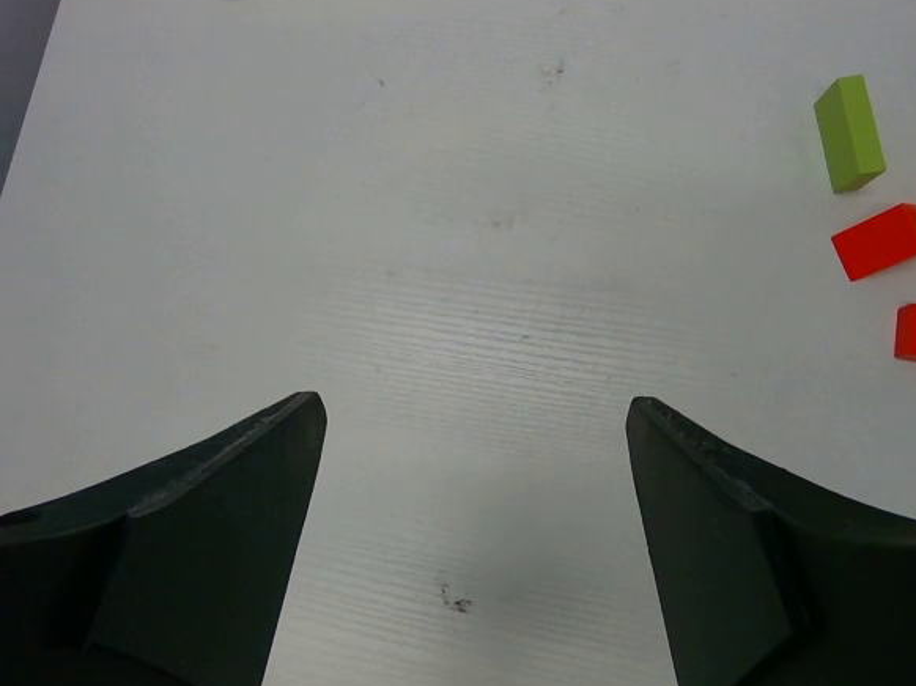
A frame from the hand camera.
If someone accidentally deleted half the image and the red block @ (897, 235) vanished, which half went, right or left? Right.
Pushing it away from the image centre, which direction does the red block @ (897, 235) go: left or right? Right.
